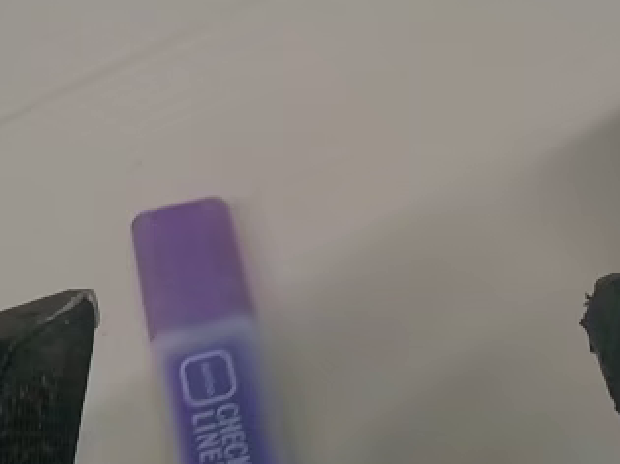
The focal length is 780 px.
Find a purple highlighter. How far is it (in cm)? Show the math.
Pixel: (227, 459)
Edges: (181, 463), (276, 440)
Size in pixels = √((276 - 181)² + (463 - 440)²) = 98 px
True size ≈ 2.2 cm
Depth = focal length · true size / size in pixels = 780 · 2.2 / 98 = 17.5 cm
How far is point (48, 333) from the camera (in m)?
0.086
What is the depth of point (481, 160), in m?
0.214
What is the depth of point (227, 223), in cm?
20.6
